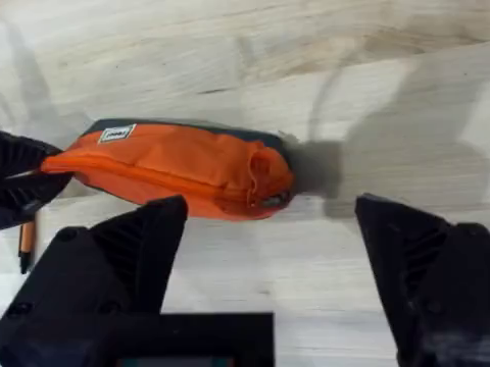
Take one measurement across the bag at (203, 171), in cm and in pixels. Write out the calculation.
Physical size ≈ 20.4 cm
Opposite edges: (52, 156), (292, 180)
Apparent size = √((292 - 52)² + (180 - 156)²) = 241 px
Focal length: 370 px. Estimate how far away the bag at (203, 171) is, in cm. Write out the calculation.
Distance from the camera = focal length × physical size / apparent size = 370 × 20.4 / 241 = 31.3 cm
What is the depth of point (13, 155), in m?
0.324
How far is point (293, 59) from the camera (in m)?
0.335
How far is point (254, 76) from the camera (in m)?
0.347
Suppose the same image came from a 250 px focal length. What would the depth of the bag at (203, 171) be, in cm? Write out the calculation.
Distance from the camera = focal length × physical size / apparent size = 250 × 20.4 / 241 = 21.2 cm
